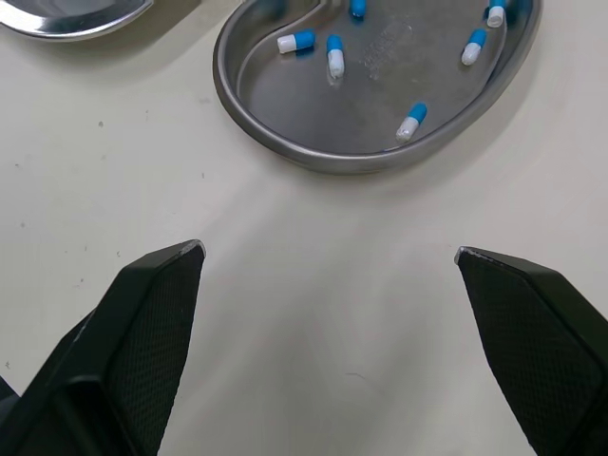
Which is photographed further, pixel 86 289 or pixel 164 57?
pixel 164 57

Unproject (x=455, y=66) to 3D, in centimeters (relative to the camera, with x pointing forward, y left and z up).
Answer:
(18.4, -7.7, 8.2)

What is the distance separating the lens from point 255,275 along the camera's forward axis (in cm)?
15.3

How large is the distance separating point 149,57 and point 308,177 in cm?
10.6

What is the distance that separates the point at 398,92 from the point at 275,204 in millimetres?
83

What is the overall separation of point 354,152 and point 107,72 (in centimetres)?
13.1

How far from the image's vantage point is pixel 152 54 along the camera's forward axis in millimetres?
189

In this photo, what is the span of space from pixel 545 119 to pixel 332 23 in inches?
4.60

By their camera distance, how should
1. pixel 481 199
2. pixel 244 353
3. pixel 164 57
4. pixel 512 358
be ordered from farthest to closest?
pixel 164 57, pixel 481 199, pixel 244 353, pixel 512 358

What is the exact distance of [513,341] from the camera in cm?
7.6

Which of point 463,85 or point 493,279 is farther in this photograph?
point 463,85

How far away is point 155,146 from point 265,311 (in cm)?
9.4

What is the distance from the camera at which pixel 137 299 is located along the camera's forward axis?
0.213ft

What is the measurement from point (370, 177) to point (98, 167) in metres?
0.12

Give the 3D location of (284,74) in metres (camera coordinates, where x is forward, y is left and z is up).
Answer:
(0.182, 0.009, 0.076)

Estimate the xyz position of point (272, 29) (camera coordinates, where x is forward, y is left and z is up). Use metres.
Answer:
(0.185, 0.016, 0.101)

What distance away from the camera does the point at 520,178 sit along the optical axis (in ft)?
0.54

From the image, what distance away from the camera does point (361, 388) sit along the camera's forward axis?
0.449 ft

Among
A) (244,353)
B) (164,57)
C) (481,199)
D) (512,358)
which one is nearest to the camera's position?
(512,358)

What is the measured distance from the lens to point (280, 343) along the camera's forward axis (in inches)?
5.63

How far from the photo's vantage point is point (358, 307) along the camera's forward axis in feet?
0.48

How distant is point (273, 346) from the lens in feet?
0.47

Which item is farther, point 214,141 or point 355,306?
point 214,141
